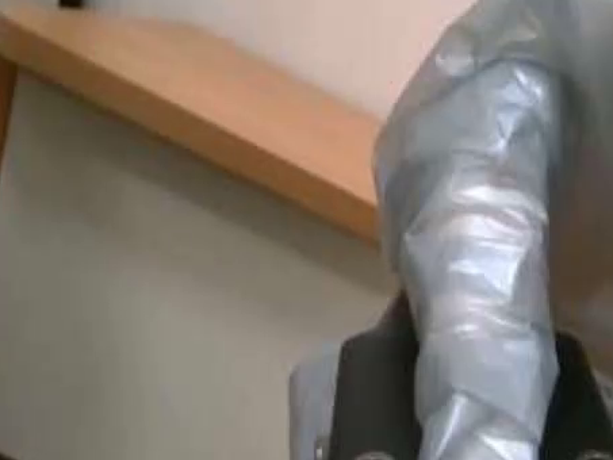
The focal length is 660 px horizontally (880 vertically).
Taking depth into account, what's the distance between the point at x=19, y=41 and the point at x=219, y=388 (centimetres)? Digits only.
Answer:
14.3
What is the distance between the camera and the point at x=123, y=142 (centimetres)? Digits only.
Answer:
31.4
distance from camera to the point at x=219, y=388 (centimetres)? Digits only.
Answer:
33.0
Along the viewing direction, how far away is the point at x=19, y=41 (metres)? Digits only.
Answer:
0.299
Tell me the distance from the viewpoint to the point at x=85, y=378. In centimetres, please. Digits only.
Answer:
33.6
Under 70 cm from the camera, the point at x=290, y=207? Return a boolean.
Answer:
true
